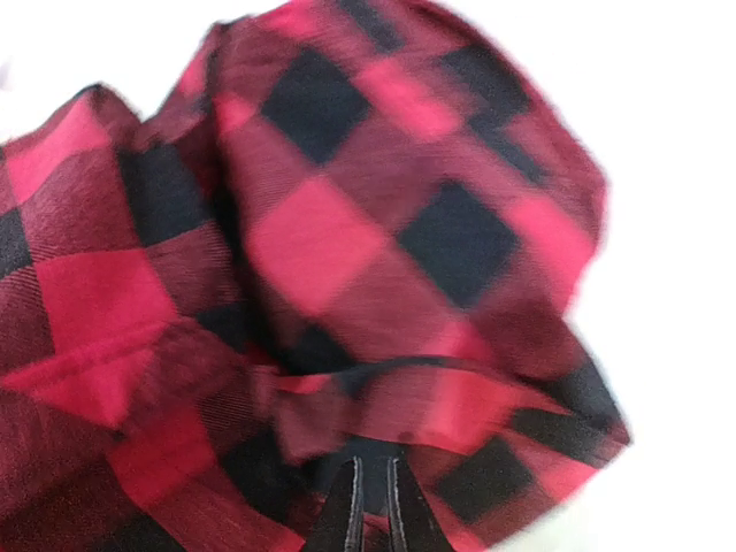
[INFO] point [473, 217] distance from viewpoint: 13.0 cm
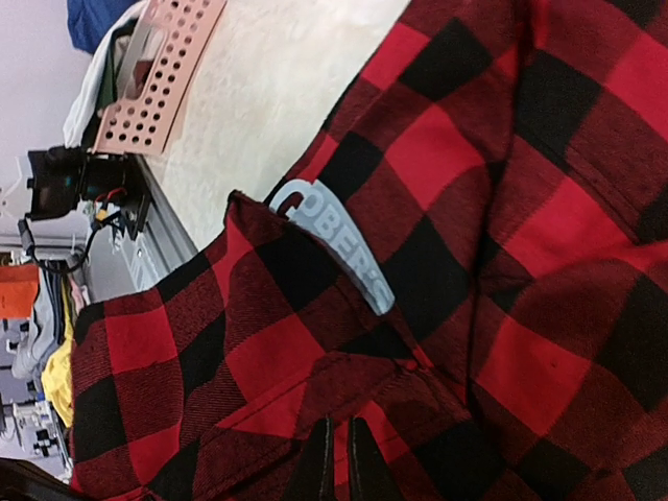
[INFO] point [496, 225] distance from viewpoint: 13.1 cm
